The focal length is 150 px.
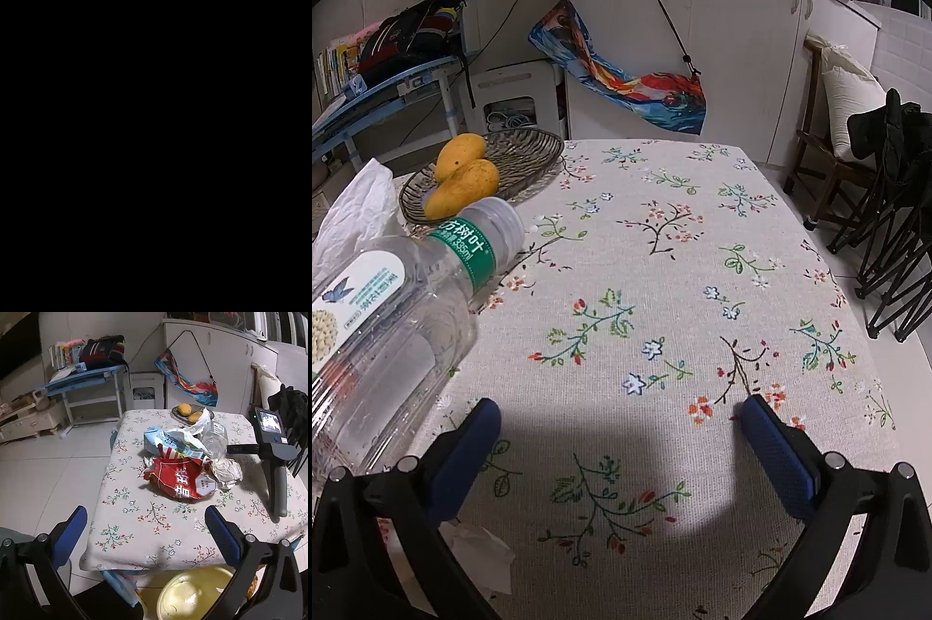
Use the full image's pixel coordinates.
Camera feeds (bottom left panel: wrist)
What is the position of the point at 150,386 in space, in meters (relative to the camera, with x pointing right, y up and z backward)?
(-0.022, 0.690, -1.148)

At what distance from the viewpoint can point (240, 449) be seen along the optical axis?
27.1cm

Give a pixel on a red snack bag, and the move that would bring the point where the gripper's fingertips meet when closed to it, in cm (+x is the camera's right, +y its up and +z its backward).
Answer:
(179,481), offset (5.3, 0.7, -12.1)

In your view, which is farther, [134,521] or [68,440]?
[68,440]

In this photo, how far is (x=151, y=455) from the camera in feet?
1.11

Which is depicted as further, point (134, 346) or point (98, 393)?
point (98, 393)

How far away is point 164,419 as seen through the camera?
0.47 m

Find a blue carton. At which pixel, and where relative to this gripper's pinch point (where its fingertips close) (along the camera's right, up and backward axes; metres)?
[154,440], offset (0.010, 0.087, -0.163)

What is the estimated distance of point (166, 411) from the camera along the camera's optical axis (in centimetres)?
51.2

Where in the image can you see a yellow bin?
[193,594]

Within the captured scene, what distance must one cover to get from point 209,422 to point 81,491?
77.0 cm

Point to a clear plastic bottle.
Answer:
(215, 437)

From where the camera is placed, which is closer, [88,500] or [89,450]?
[88,500]

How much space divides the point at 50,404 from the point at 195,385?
4.758 ft

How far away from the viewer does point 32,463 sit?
971 millimetres

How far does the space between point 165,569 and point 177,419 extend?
1.415ft

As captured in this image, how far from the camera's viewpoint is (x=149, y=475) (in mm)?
245

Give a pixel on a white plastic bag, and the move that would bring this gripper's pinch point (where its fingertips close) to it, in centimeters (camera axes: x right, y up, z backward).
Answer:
(196, 430), offset (11.3, 12.1, -21.4)

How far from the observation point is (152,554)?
179 mm

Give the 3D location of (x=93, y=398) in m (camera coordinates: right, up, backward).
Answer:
(-0.615, 0.698, -1.308)

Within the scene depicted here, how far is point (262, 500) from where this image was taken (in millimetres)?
234

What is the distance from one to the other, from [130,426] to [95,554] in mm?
365
